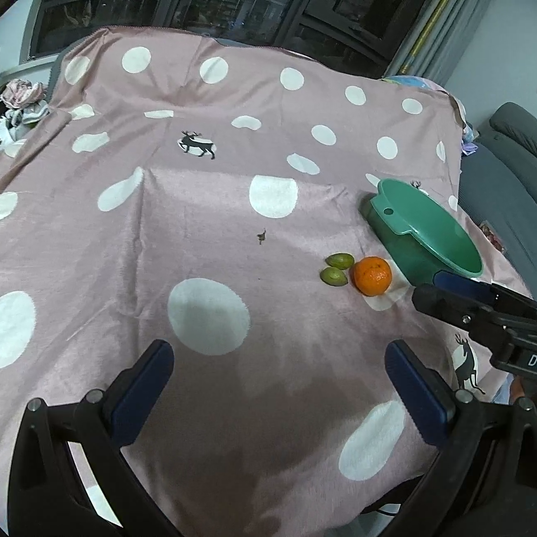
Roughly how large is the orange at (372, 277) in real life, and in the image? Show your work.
Actual span ≈ 4.2 cm
Endpoints: (366, 257), (377, 294)
Span in pixels = √((377 - 366)² + (294 - 257)²) = 39 px
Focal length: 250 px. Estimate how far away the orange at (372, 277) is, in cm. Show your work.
Depth = focal length · actual span / span in pixels = 250 · 4.2 / 39 = 26.9 cm
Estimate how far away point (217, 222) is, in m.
0.269
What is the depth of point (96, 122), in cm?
31.4
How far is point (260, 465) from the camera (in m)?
0.125
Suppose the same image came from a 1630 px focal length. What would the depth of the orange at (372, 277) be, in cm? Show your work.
Depth = focal length · actual span / span in pixels = 1630 · 4.2 / 39 = 175.5 cm
